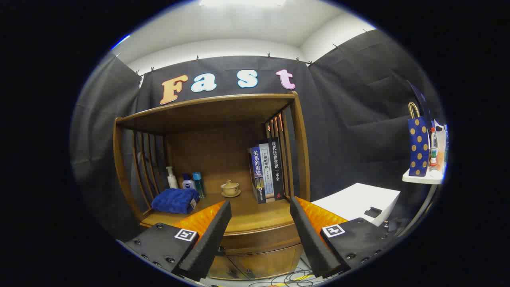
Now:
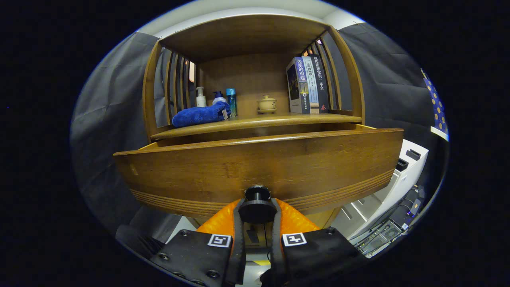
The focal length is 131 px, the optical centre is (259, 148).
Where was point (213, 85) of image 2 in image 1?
[181, 162]
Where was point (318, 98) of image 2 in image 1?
[273, 189]
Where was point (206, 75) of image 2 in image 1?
[174, 150]
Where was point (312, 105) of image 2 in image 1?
[268, 195]
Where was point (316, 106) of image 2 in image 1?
[272, 196]
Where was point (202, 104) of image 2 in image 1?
[174, 185]
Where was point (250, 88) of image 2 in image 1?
[215, 167]
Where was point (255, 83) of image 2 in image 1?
[219, 162]
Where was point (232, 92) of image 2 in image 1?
[198, 177]
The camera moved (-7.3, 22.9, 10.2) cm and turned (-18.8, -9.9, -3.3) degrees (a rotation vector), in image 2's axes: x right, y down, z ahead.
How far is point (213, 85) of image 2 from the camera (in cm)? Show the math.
In image 1: (181, 162)
Lens distortion: too large to triangulate
Depth: about 57.6 cm
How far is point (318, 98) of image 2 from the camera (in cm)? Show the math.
In image 1: (273, 189)
Lens distortion: too large to triangulate
Depth: about 39.7 cm
